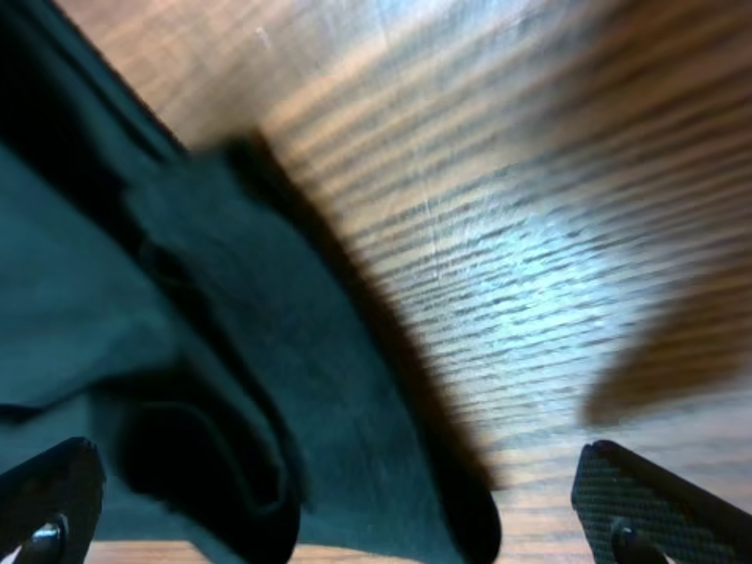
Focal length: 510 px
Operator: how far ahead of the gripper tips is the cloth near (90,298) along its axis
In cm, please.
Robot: The cloth near (90,298) is 3.8 cm ahead.
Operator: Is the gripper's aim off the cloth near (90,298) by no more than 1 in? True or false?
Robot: false
